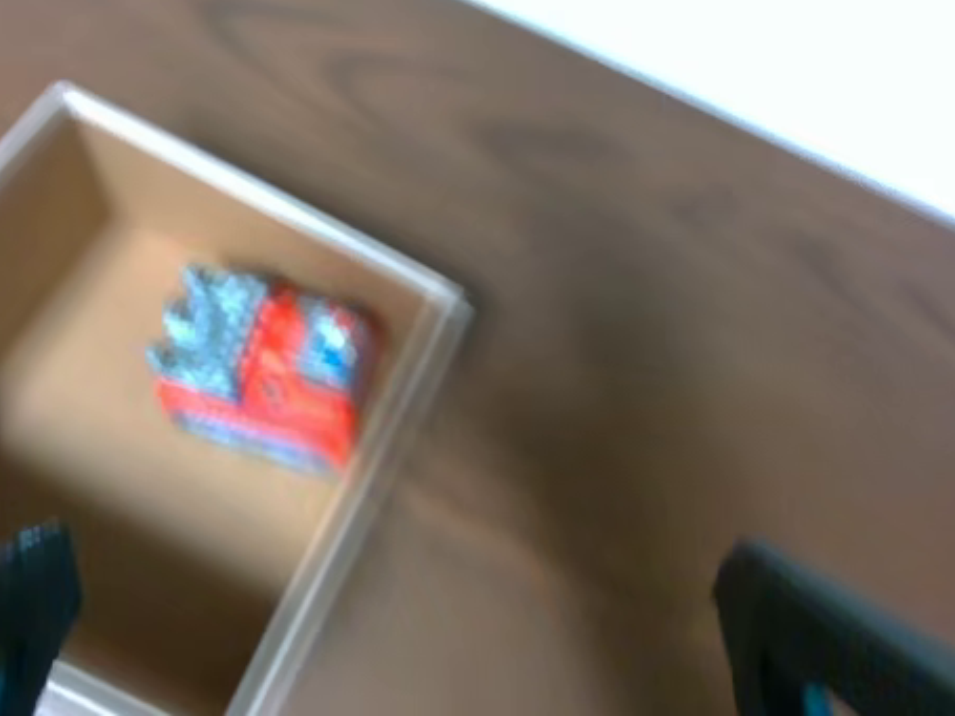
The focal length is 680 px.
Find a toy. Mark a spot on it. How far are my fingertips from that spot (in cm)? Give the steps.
Where the fingertips would meet: pixel (389, 585), depth ≈ 9.5 cm
Toy: pixel (263, 358), depth ≈ 28.4 cm
Forward = object depth - fingertip depth = 28.4 - 9.5 = 18.9 cm
Right of the fingertips ≈ -5.3 cm
Down from the fingertips ≈ -2.5 cm
Distance = √(forward² + right² + down²) = √(18.9² + (-5.3)² + (-2.5)²) = 19.8 cm
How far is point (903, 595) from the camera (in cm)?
37.1
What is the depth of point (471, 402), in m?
0.367
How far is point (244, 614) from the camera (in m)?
0.311
